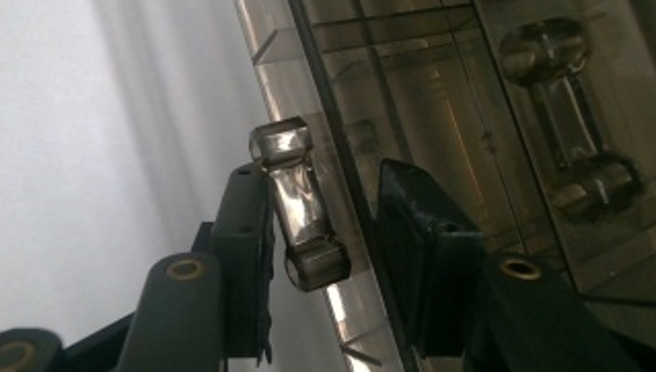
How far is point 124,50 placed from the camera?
0.133m

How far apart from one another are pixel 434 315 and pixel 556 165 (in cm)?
3.5

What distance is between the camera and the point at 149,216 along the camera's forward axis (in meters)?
0.130

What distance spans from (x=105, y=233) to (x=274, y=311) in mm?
56

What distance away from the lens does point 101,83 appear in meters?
0.129

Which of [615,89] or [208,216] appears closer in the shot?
[615,89]

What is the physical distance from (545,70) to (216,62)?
0.332ft

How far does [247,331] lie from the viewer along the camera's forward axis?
0.224 feet

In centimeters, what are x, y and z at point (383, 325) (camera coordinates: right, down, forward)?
(1.0, 2.5, 8.2)

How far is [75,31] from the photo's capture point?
0.128 meters

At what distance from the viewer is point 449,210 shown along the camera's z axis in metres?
0.074

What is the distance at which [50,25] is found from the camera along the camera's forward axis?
0.409 feet

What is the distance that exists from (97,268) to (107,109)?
0.047 metres

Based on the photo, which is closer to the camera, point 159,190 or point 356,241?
point 356,241

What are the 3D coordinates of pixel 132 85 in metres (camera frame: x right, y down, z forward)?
(-0.061, -0.031, 0.133)

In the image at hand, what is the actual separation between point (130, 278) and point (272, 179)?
0.070 m

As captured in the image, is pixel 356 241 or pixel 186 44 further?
pixel 186 44

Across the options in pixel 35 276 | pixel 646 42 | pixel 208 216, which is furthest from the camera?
pixel 208 216

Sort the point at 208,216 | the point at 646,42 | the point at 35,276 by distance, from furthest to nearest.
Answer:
the point at 208,216 > the point at 35,276 > the point at 646,42

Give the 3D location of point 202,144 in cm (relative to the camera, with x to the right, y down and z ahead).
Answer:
(-4.0, -1.3, 14.0)

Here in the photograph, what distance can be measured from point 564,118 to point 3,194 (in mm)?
135

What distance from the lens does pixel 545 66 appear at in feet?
0.265

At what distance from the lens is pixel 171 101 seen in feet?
0.450
